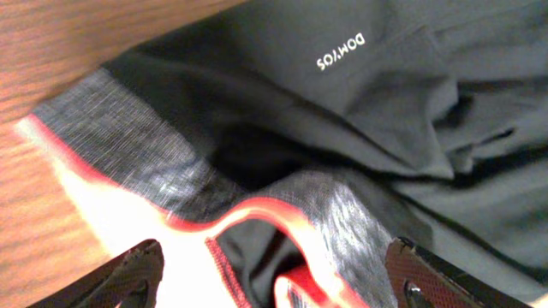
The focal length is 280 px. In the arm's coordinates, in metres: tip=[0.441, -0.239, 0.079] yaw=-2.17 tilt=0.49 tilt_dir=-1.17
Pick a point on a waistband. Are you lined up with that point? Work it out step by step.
Waistband: pixel (129, 145)
Where the gripper would land: (237, 201)
Error right in the image ≈ -0.062 m
Error up in the image ≈ 0.035 m
Image right, in the arm's axes = (cos(yaw), sin(yaw)) = (cos(-2.17), sin(-2.17)) = (-0.564, -0.826)
Image up, in the arm's axes = (-sin(yaw), cos(yaw)) = (0.826, -0.564)
Move = error right × image right + error up × image up = -0.062 × (-0.564, -0.826) + 0.035 × (0.826, -0.564) = (0.064, 0.031) m
Target = tip + move = (0.441, -0.239) + (0.064, 0.031) = (0.505, -0.208) m
Length of the move = √(0.064² + 0.031²) = 0.071 m
Lined up (within 0.02 m)? 0.071 ≥ 0.02, so no
